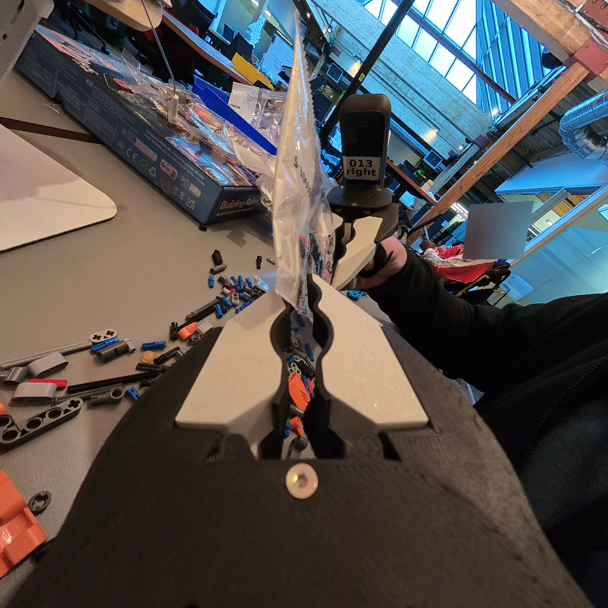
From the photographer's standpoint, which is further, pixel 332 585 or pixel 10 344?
pixel 10 344

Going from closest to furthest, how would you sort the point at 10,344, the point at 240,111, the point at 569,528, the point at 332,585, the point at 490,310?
the point at 332,585 → the point at 10,344 → the point at 569,528 → the point at 490,310 → the point at 240,111

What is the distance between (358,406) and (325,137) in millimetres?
1723

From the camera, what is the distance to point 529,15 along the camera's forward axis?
9.107 feet

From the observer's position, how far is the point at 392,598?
1.45 inches

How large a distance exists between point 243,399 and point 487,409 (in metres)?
0.38

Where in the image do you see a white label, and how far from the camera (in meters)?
[361, 167], 0.273 meters

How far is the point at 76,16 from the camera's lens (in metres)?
2.58

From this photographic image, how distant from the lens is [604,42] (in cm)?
248.5

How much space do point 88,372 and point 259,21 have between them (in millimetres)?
7382

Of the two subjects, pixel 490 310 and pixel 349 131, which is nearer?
pixel 349 131

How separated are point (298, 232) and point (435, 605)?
11.3cm

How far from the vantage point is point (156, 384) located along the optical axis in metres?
0.07

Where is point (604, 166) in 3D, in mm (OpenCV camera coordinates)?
(3815, -1754, 3226)

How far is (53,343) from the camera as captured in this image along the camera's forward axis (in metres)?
0.16

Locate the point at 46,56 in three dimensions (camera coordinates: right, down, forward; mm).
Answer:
(-316, -305, 313)

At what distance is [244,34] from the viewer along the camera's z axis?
4830 millimetres

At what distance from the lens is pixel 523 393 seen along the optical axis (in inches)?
11.19
